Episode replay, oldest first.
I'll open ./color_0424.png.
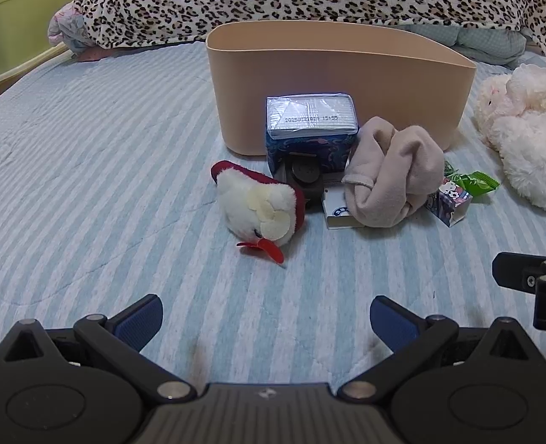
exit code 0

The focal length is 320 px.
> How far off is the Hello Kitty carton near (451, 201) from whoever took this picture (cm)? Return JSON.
{"estimate_cm": 23.0}
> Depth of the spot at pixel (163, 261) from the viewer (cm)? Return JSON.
{"estimate_cm": 22.9}
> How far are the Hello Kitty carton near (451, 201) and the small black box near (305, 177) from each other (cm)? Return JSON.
{"estimate_cm": 12.3}
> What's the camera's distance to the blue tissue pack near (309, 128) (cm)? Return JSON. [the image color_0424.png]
{"estimate_cm": 21.9}
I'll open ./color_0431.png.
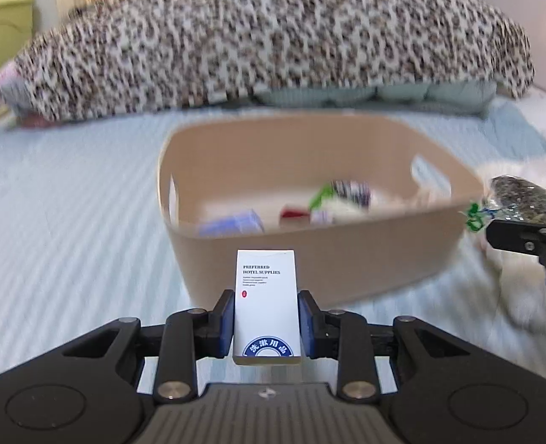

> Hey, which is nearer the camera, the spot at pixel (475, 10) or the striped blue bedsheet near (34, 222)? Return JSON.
{"estimate": "striped blue bedsheet near (34, 222)"}
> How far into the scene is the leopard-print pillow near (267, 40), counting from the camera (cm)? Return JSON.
{"estimate_cm": 58.3}
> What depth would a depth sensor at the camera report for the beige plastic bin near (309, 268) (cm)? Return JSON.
{"estimate_cm": 22.7}
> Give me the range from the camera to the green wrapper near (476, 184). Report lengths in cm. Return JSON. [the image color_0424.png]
{"estimate_cm": 24.9}
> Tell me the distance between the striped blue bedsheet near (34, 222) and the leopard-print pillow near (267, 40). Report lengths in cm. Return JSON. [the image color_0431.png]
{"estimate_cm": 55.2}
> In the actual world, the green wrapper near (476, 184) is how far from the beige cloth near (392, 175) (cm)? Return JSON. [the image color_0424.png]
{"estimate_cm": 11.8}
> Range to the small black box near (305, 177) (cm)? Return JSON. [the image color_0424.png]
{"estimate_cm": 24.2}
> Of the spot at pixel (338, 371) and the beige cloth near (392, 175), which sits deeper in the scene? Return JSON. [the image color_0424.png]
{"estimate": "beige cloth near (392, 175)"}
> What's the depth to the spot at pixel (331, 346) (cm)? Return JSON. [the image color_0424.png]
{"estimate_cm": 17.9}
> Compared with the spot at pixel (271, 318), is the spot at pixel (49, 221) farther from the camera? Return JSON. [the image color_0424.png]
{"estimate": true}
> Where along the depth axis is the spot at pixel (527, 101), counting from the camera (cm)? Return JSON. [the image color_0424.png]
{"estimate_cm": 26.4}
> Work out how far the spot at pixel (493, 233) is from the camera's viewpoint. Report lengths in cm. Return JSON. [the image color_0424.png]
{"estimate_cm": 23.3}
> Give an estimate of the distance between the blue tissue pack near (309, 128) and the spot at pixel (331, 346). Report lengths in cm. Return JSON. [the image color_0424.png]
{"estimate_cm": 14.8}
